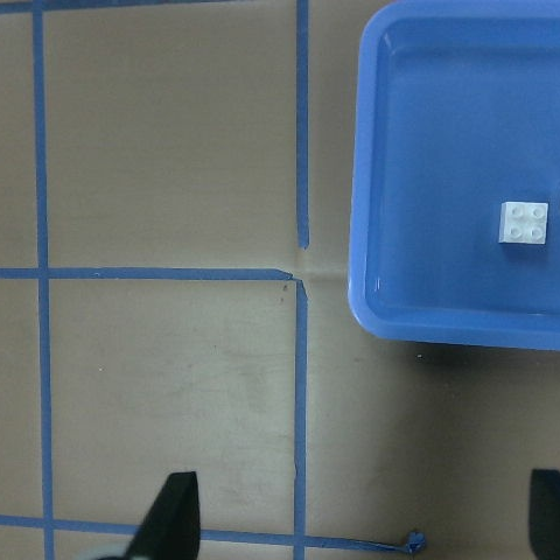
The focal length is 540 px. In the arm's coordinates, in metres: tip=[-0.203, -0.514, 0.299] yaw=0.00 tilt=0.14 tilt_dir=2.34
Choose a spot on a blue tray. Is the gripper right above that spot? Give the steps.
Blue tray: pixel (489, 99)
Going straight down, the gripper lands at: (378, 343)
Gap right in the image ≈ 0.094 m
Gap up in the image ≈ 0.202 m
Image right, in the arm's axes = (cos(yaw), sin(yaw)) = (cos(0.00), sin(0.00)) = (1.000, 0.000)
Image up, in the arm's axes = (-sin(yaw), cos(yaw)) = (0.000, 1.000)
Move = gap right * image right + gap up * image up = 0.094 * (1.000, 0.000) + 0.202 * (0.000, 1.000) = (0.094, 0.202) m
Goal = tip + move = (-0.203, -0.514) + (0.094, 0.202) = (-0.109, -0.312) m
Length of the move = sqrt(0.094^2 + 0.202^2) = 0.223 m
Lined up (within 0.02 m)? 0.223 >= 0.02, so no
